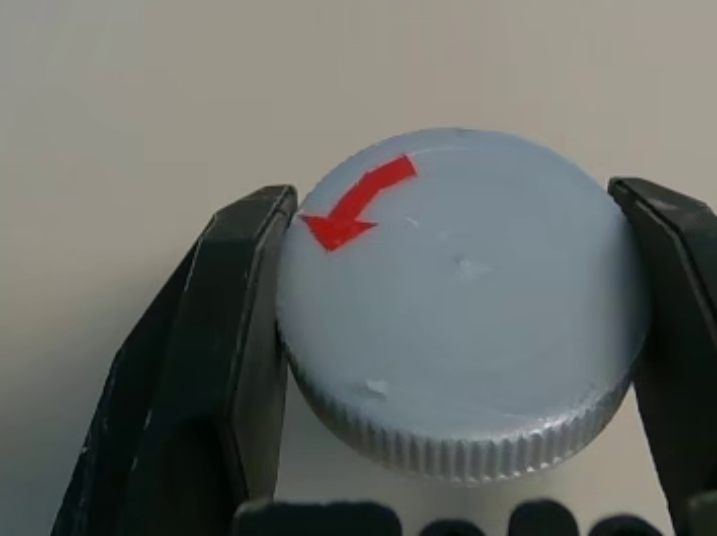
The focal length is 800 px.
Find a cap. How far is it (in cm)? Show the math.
Position in the image: (460, 288)
Endpoints: (278, 305), (645, 305)
Apparent size = 645 − 278 = 367 px
Actual size ≈ 4.9 cm
Distance = focal length × actual size ÷ apparent size = 800 × 4.9 ÷ 367 = 10.7 cm
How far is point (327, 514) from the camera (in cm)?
6.3
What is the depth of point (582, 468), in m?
0.16
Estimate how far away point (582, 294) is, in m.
0.10
